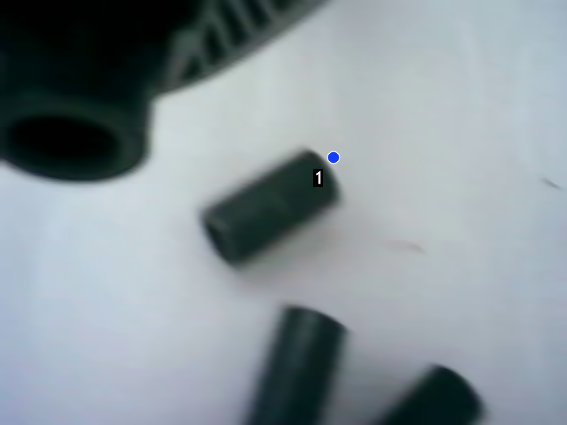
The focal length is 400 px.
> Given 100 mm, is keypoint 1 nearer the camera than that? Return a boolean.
false
